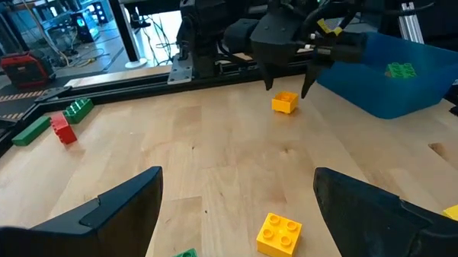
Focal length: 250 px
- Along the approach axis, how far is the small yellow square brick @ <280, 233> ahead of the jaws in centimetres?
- Approximately 7.9 centimetres.
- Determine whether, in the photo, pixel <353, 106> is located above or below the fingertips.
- Above.
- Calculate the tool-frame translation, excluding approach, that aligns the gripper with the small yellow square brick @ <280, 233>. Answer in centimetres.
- 4.6 centimetres right, 9.7 centimetres down.
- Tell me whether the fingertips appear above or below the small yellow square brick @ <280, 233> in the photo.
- Above.
